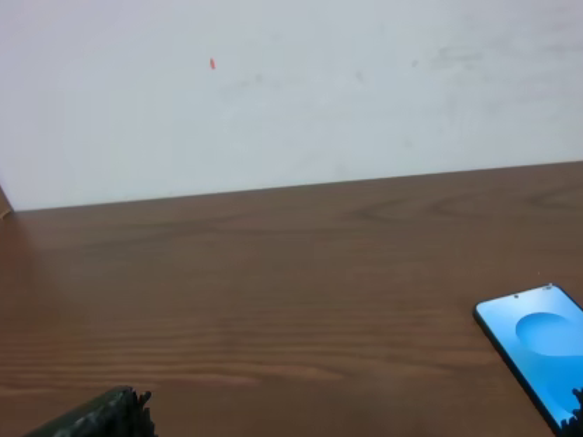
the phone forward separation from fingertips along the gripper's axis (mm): 173
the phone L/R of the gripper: right
